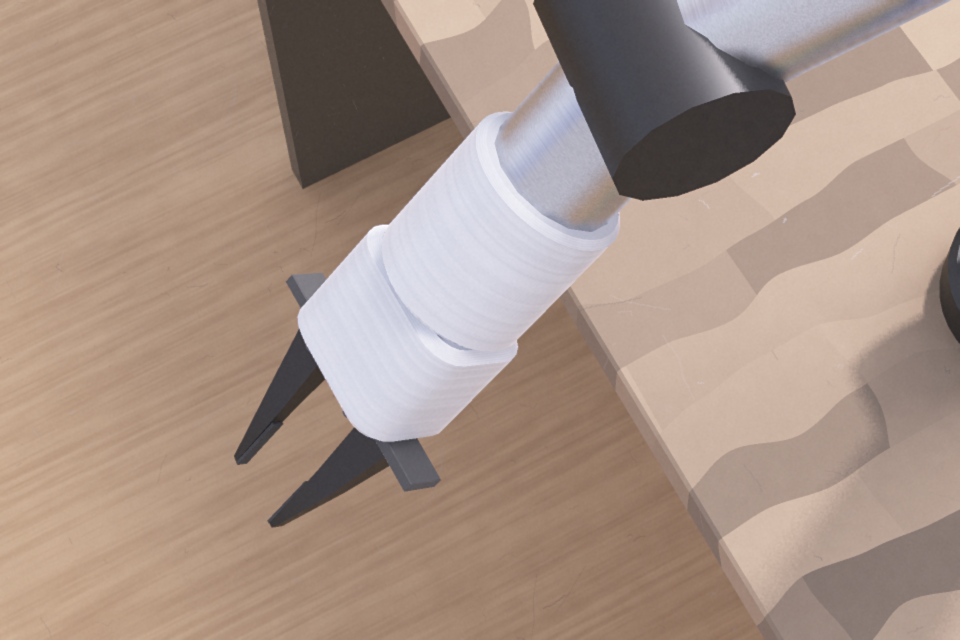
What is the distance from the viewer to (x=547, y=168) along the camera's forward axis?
2.977ft

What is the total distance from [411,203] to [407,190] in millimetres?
982

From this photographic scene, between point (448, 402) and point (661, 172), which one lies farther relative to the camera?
point (448, 402)

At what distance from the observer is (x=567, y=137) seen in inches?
35.38

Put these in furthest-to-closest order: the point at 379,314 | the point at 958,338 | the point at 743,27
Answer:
the point at 958,338 > the point at 379,314 > the point at 743,27

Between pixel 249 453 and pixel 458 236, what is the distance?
0.621 feet

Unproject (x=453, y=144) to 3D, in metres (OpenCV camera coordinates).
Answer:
(-0.022, -0.144, 1.954)

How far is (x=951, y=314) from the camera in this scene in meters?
1.214

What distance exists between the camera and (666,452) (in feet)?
3.964

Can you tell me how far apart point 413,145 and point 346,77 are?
5.97 inches

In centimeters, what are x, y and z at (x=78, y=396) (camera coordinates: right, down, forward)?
(-31.5, 6.0, 187.4)

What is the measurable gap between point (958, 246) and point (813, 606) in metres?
0.198

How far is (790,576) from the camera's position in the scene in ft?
3.873

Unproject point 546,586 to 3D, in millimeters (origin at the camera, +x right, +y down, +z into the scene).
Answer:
(50, 202, 1808)

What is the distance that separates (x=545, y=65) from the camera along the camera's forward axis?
129.4 centimetres

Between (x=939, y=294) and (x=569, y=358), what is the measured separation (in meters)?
0.669

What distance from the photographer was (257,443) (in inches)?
41.70

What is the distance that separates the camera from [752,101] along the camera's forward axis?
86.6 cm

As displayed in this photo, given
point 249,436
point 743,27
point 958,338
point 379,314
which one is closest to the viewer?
point 743,27

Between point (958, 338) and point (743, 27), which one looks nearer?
point (743, 27)

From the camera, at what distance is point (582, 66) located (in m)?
0.881

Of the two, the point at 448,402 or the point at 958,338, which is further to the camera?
the point at 958,338

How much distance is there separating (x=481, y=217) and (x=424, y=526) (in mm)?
930
